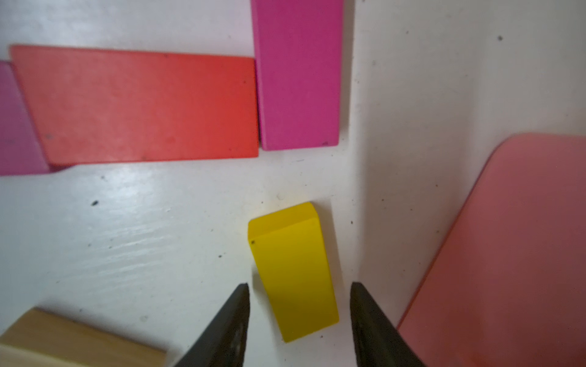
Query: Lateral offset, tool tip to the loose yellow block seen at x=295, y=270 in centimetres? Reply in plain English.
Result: Around 0.1 cm to the left.
